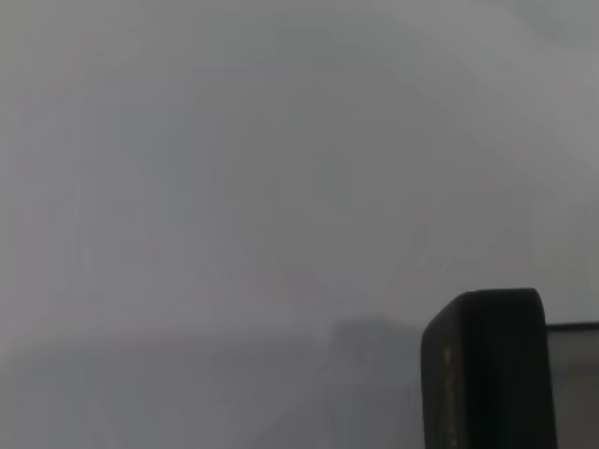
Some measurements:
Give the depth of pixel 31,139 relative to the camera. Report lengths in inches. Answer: I'd estimate 20.4 in.
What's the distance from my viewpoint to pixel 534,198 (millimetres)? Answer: Close to 506 mm.
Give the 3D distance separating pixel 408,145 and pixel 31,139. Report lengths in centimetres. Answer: Best guess: 22.1 cm.
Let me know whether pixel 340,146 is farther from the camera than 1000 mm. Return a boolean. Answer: False
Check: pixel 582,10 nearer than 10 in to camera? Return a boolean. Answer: False
